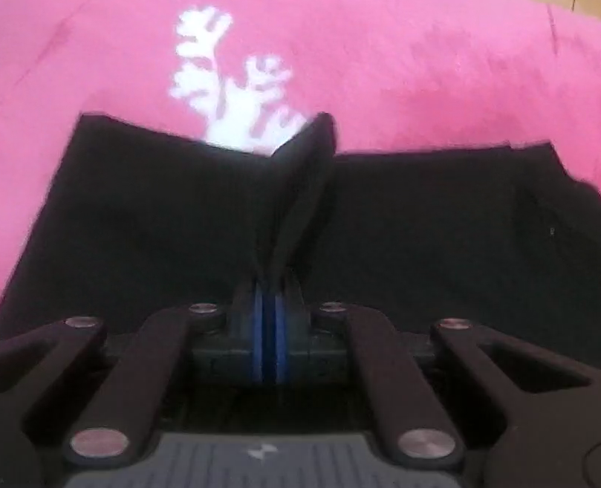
**Question:** How distant is the point at (139, 374) from the point at (4, 244) in inches? Round it. Leave out the unit.
**Answer:** 7

**Question:** Judging from the image, how far is the point at (353, 235) from the point at (1, 102) in inches? Round it. Leave out the unit.
**Answer:** 8

**Question:** What distance separates the point at (414, 79) from the camera in inches? Round it. Leave out the unit.
**Answer:** 9

**Question:** Say whether the point at (353, 235) sits closer to the lens than the point at (578, 382) does.
**Answer:** no

**Question:** Could you estimate how much farther the point at (1, 102) is from the camera than the point at (443, 284) in inches? Round it. Leave out the unit.
**Answer:** 2

